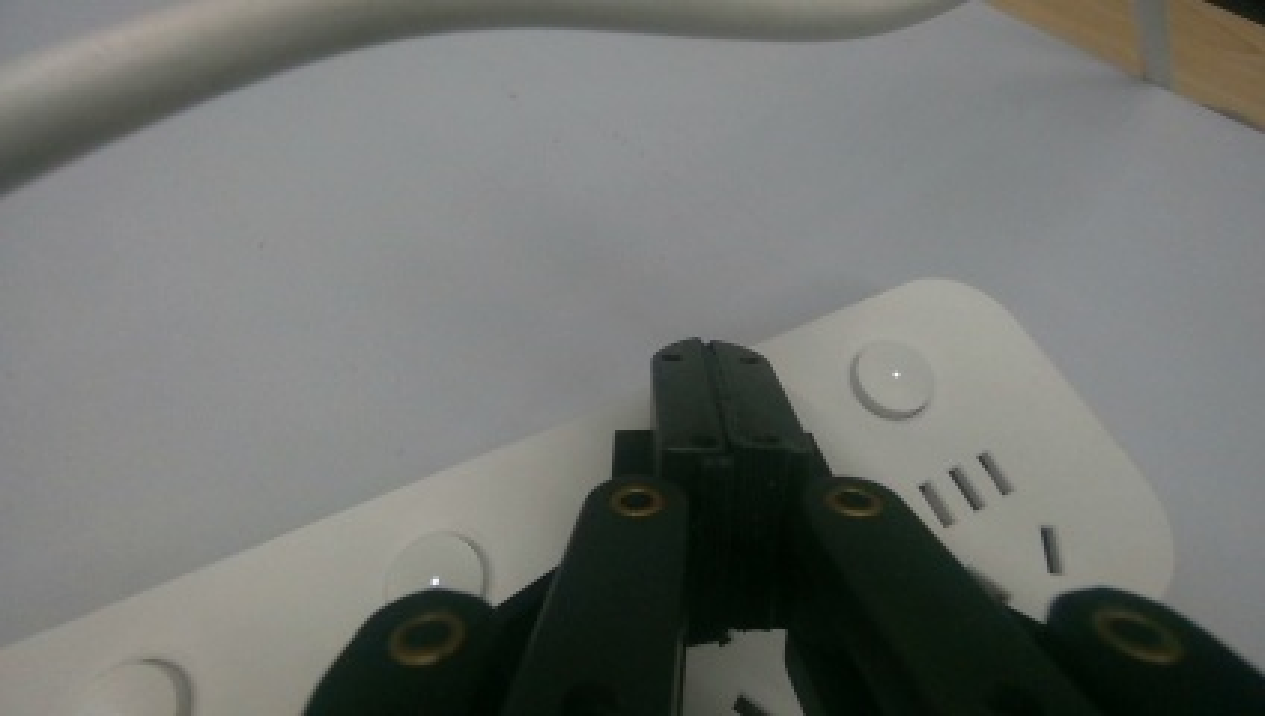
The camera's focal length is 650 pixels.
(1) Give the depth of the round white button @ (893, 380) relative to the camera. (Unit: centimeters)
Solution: 11.9 centimeters
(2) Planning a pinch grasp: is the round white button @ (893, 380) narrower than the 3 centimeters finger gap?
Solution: Yes
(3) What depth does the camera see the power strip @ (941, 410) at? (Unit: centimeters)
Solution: 11.9 centimeters
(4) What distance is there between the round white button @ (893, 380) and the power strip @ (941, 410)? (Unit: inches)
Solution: 0.4 inches
